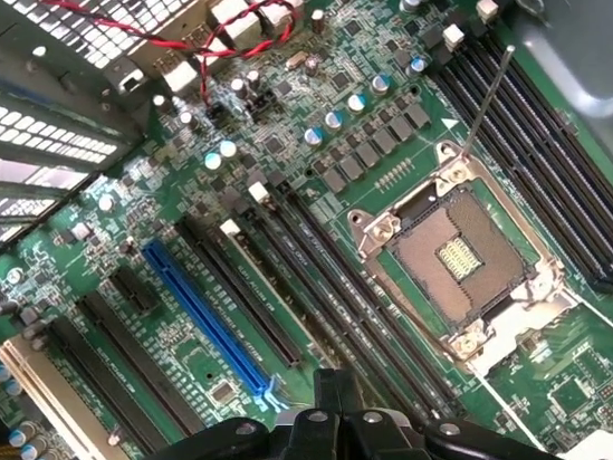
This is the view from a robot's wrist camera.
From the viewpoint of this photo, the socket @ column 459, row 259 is 222 mm away.
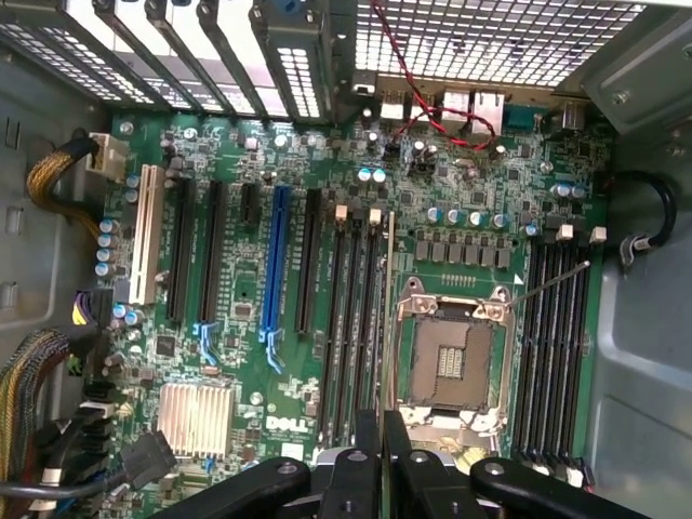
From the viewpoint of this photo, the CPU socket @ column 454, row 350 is 271 mm away.
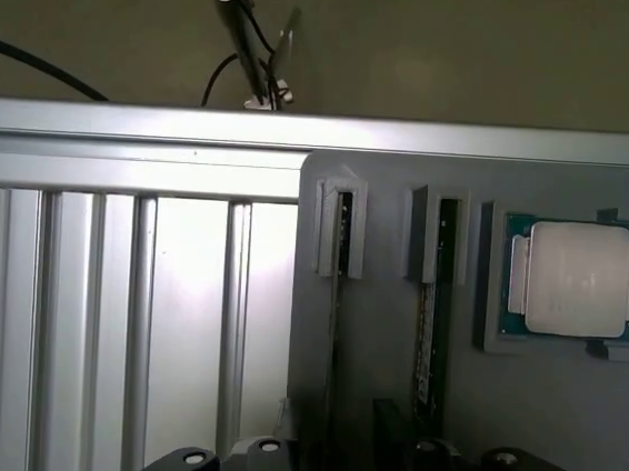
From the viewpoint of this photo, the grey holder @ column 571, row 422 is 175 mm away.
